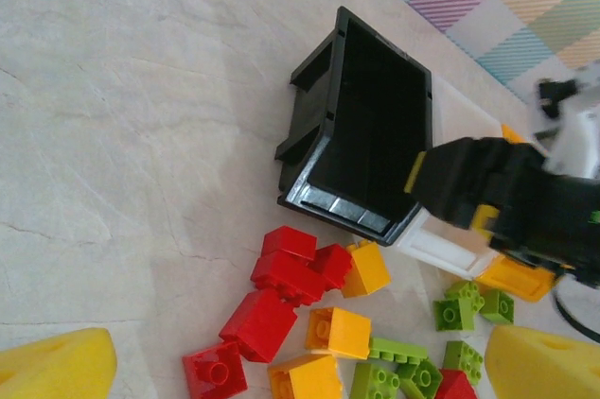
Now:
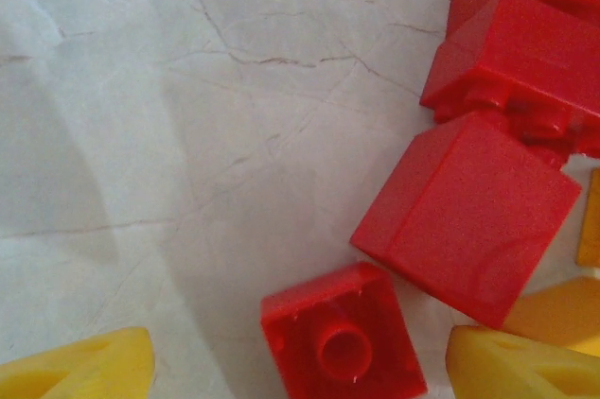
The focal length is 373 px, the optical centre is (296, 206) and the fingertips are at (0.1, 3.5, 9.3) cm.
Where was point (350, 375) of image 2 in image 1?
[220, 382]
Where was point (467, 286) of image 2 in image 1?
[260, 348]
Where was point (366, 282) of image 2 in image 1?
[228, 344]
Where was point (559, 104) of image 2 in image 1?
[293, 287]
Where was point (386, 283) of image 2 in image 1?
[235, 345]
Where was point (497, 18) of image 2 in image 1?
[275, 259]
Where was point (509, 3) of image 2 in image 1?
[279, 255]
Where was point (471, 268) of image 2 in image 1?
[263, 342]
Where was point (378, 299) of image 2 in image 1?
[232, 353]
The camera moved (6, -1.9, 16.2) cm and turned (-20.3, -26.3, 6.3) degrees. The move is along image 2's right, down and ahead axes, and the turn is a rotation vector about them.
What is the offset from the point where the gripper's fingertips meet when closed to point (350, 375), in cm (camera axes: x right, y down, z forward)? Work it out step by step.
Match in image 1: (220, 382)
Lens distortion: small
With the camera's turn undone = (220, 382) rotated by (20.3, 26.3, -6.3) degrees = (406, 236)
Disparity in y = 236 - 375 = -139 px
Pixels from centre = 236 - 206 = 30 px
Depth = (focal length × move down - pixels from centre × move ahead) / disparity = (373 × (-1.9) - 30 × 16.2) / (-139) = (-708.7 - 486) / (-139) = -1194.7 / (-139) = 8.6 cm
Right of the camera = (x - centre x) × depth / focal length = (350 - 296) × 8.6 / 373 = 1.2 cm
Down from the camera = (y - centre y) × depth / focal length = (375 - 206) × 8.6 / 373 = 3.9 cm
Offset = (right, down, depth) - fingertips = (1.2, 3.9, 8.6) - (0.1, 3.5, 9.3) = (1.1, 0.4, -0.7) cm
Between the fingers? yes
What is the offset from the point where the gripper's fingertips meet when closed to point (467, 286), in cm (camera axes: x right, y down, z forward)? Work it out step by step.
Match in image 1: (260, 348)
Lens distortion: small
With the camera's turn undone = (260, 348) rotated by (20.3, 26.3, -6.3) degrees = (444, 206)
Disparity in y = 206 - 286 = -80 px
Pixels from centre = 206 - 206 = 0 px
Depth = (focal length × move down - pixels from centre × move ahead) / disparity = (373 × (-1.9) - 0 × 16.2) / (-80) = (-708.7 - 0) / (-80) = -708.7 / (-80) = 8.9 cm
Right of the camera = (x - centre x) × depth / focal length = (467 - 296) × 8.9 / 373 = 4.1 cm
Down from the camera = (y - centre y) × depth / focal length = (286 - 206) × 8.9 / 373 = 1.9 cm
Offset = (right, down, depth) - fingertips = (4.1, 1.9, 8.9) - (0.1, 3.5, 9.3) = (4.0, -1.6, -0.4) cm
Between the fingers? maybe
